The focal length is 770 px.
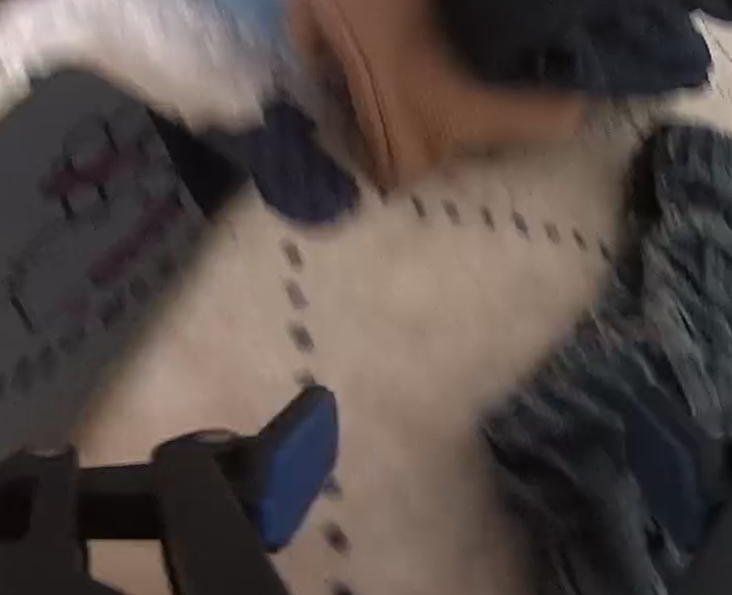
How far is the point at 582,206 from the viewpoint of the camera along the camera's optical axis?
0.318 meters

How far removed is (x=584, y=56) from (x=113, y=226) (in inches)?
6.31

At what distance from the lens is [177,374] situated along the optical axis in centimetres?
19.2

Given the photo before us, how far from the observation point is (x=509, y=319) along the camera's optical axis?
0.257 m

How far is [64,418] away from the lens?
0.167 metres

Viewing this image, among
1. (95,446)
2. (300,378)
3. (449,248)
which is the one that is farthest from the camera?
(449,248)

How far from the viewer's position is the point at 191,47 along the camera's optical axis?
0.271 meters

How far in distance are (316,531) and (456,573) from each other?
0.127ft

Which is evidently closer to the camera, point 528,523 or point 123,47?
point 528,523

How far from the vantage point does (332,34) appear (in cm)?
23.0

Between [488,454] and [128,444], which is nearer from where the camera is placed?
[128,444]

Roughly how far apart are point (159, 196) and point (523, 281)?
13.2 cm

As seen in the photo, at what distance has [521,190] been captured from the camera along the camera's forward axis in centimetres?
30.4

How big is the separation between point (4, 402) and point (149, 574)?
50 millimetres

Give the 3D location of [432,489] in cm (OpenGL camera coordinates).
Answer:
(1.7, -5.2, -20.2)

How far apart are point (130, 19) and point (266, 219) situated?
100 mm

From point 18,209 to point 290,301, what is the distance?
0.082 metres

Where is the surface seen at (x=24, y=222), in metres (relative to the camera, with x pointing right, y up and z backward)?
(-0.091, 0.018, -0.188)

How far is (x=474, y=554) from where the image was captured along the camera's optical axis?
194 millimetres

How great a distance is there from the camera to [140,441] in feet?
0.578

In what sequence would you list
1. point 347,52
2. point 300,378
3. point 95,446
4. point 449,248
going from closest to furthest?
1. point 95,446
2. point 300,378
3. point 347,52
4. point 449,248

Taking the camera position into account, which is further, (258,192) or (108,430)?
(258,192)

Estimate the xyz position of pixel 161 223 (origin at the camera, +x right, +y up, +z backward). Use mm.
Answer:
(-57, 19, -206)
